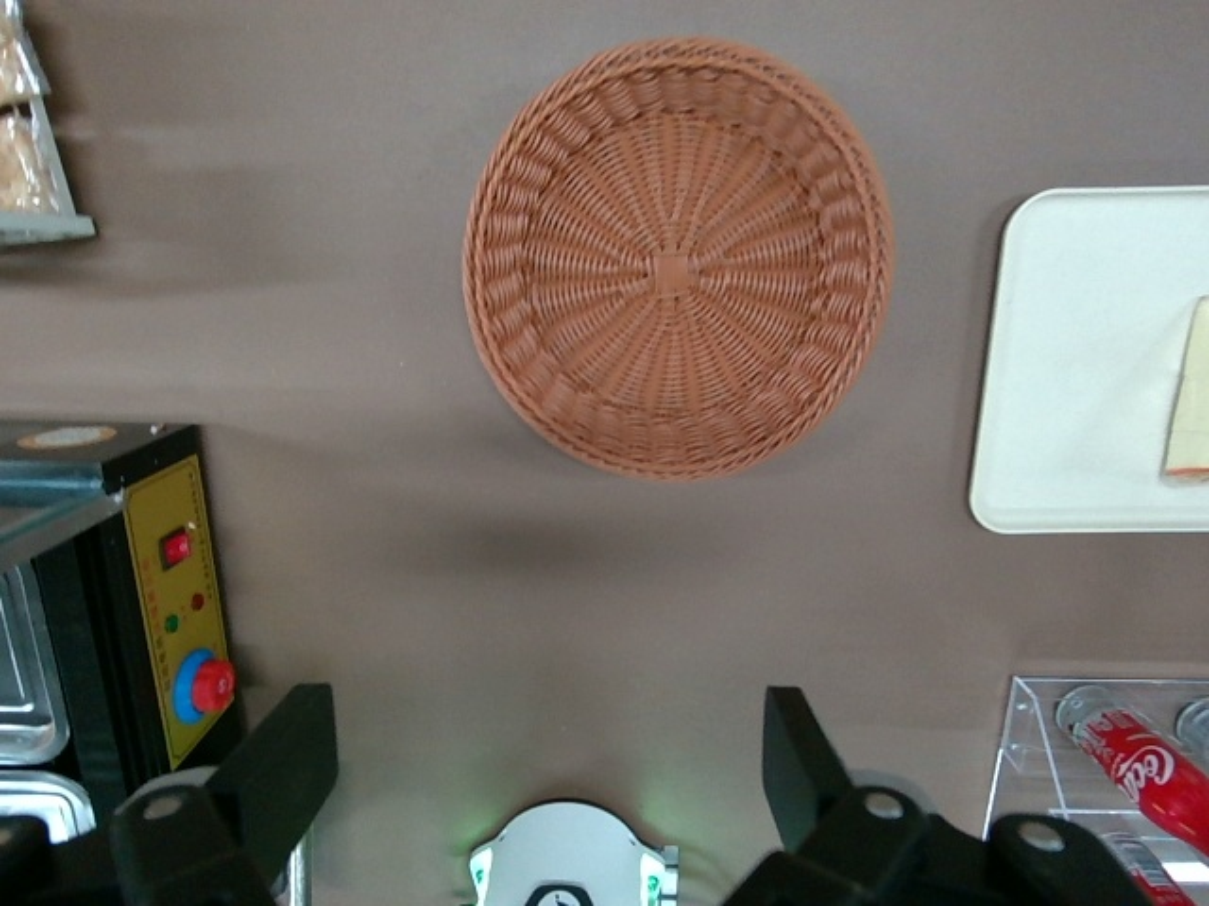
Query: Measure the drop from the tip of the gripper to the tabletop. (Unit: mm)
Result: About 430 mm
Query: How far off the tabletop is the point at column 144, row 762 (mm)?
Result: About 126 mm
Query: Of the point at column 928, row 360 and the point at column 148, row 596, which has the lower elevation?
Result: The point at column 928, row 360
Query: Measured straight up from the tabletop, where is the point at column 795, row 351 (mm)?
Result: About 18 mm
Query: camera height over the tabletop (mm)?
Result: About 572 mm
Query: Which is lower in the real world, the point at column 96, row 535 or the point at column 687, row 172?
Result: The point at column 687, row 172
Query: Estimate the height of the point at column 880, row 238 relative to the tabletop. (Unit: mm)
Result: About 58 mm
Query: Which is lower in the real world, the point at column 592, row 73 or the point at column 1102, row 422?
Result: The point at column 1102, row 422
